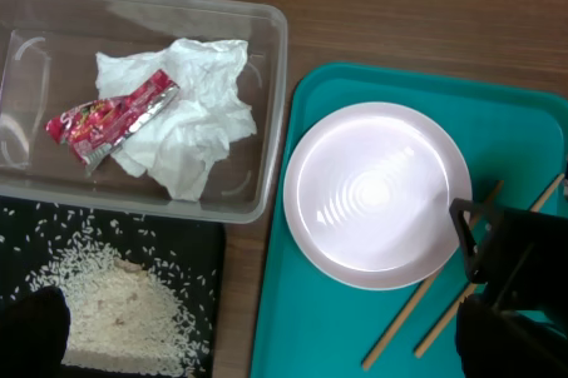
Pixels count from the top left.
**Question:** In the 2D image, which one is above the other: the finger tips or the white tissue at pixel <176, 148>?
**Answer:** the white tissue at pixel <176, 148>

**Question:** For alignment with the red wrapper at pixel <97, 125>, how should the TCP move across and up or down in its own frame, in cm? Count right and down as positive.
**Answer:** (-16.7, +6.9)

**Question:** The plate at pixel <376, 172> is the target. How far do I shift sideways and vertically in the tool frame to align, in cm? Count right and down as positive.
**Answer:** (+11.6, +11.9)

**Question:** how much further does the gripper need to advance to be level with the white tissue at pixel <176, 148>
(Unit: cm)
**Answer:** 30.8

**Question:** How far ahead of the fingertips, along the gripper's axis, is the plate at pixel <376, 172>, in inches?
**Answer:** 12.1

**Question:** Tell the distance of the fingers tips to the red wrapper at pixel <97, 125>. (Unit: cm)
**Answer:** 35.9

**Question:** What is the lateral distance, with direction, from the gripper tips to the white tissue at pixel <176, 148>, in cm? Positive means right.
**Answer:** -9.0

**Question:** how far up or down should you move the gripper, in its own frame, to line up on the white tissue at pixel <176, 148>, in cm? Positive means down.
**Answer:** +9.3

